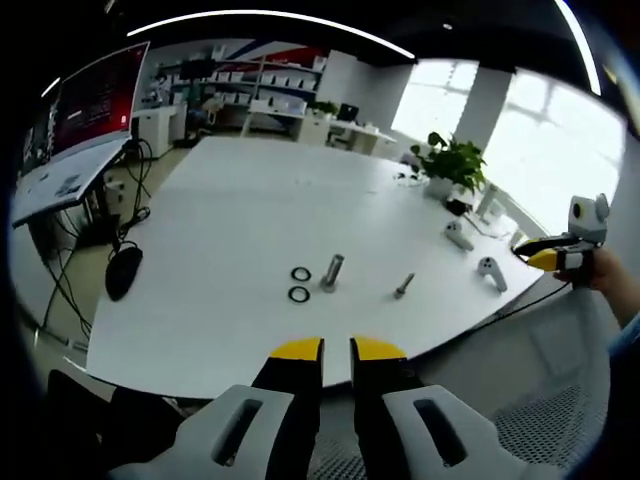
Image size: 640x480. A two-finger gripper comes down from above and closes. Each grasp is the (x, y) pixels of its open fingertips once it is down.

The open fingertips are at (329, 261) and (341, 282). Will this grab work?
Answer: Yes

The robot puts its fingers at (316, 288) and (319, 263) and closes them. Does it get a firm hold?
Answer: No

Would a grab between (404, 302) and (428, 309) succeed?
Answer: No

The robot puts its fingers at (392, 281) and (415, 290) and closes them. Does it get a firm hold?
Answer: Yes

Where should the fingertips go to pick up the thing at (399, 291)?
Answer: [[393, 286], [414, 285]]

